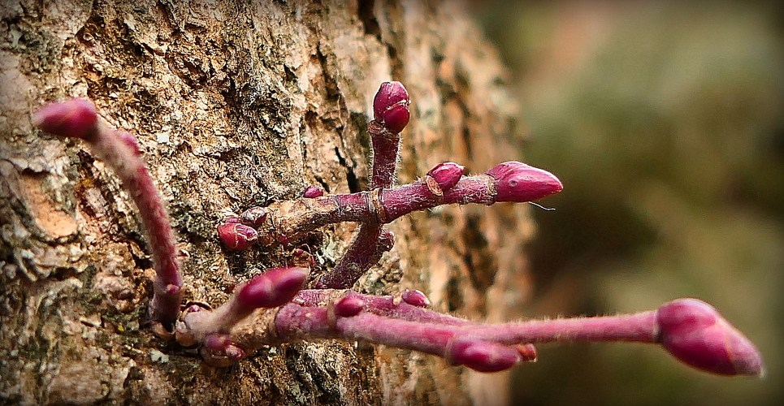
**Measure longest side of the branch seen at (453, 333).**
47 millimetres

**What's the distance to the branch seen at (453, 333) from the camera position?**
75 millimetres

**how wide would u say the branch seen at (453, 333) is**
3 millimetres

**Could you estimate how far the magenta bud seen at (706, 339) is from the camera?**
70 millimetres

